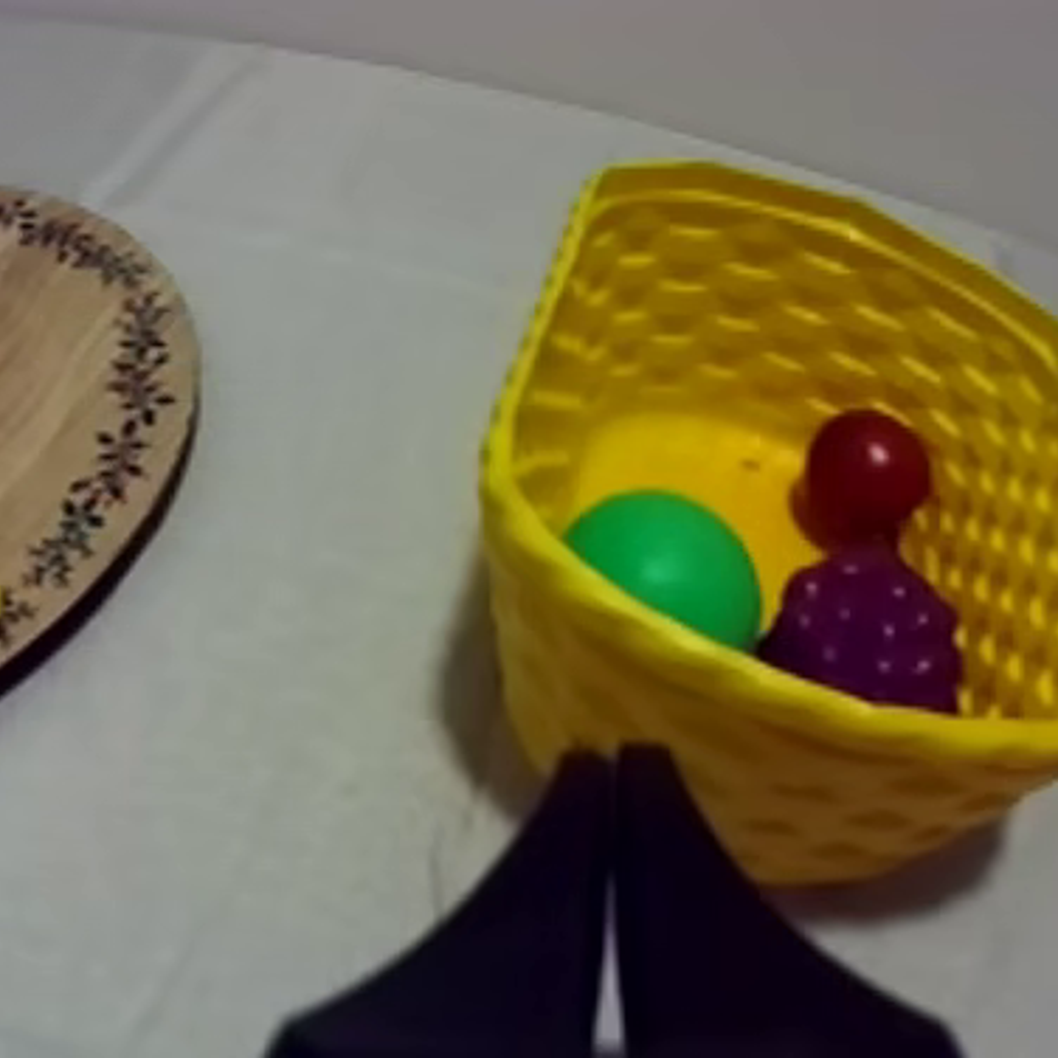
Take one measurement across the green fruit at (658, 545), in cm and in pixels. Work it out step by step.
True span ≈ 5.3 cm
Opposite edges: (593, 506), (762, 607)
Apparent span = √((762 − 593)² + (607 − 506)²) = 197 px
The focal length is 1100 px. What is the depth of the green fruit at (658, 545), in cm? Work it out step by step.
Distance from the camera = focal length × true span ÷ apparent span = 1100 × 5.3 ÷ 197 = 29.6 cm
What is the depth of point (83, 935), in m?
0.231
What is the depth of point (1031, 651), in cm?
31.3
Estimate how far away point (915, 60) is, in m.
0.566
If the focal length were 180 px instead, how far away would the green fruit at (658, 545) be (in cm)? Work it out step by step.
Distance from the camera = focal length × true span ÷ apparent span = 180 × 5.3 ÷ 197 = 4.8 cm
